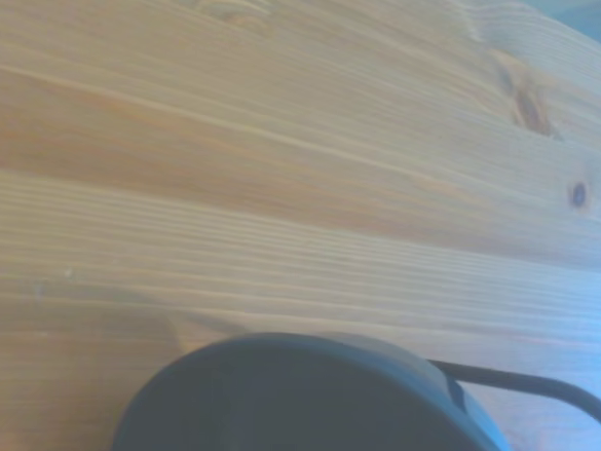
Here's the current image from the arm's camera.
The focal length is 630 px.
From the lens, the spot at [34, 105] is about twenty-two centimetres away.
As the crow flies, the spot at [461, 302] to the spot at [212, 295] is fourteen centimetres.
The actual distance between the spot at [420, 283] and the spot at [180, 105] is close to fourteen centimetres.
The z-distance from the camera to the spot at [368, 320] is twenty-eight centimetres.
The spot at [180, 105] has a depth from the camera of twenty-five centimetres.
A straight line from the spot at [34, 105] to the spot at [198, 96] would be six centimetres long.
